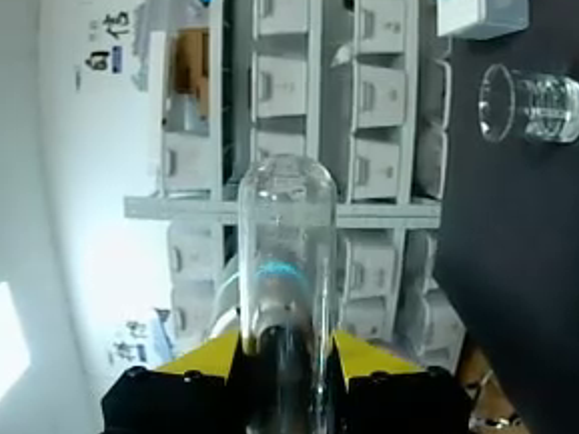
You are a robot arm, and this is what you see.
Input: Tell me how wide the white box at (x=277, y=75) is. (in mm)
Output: 221
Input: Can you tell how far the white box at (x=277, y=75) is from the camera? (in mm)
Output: 1746
